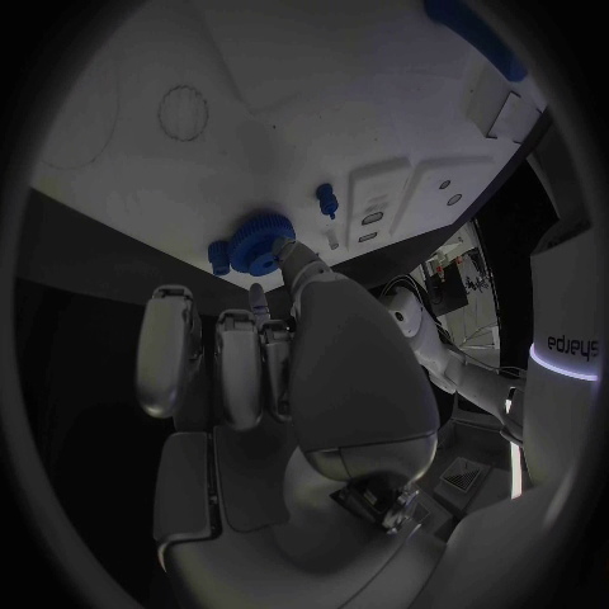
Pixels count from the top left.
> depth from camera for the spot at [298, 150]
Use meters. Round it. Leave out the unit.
0.08
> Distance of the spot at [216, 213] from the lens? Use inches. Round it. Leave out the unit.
4
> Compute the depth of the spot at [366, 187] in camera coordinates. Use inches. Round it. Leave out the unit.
5
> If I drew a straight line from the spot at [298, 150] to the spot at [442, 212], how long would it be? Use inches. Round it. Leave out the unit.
9
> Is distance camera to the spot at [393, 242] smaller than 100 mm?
No.
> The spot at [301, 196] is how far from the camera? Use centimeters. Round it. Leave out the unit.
12
